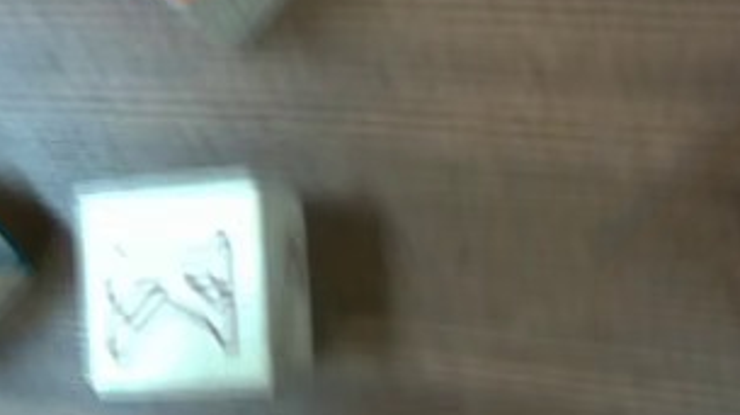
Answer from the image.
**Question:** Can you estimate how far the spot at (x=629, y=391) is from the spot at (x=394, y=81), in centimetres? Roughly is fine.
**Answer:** 7 centimetres

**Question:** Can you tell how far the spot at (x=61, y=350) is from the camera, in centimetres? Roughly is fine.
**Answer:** 14 centimetres

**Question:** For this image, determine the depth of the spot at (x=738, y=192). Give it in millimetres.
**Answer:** 135 millimetres

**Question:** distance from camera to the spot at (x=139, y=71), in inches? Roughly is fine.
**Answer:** 6 inches

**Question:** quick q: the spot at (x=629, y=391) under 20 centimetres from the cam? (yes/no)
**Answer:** yes

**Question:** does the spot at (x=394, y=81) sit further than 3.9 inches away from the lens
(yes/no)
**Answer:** yes

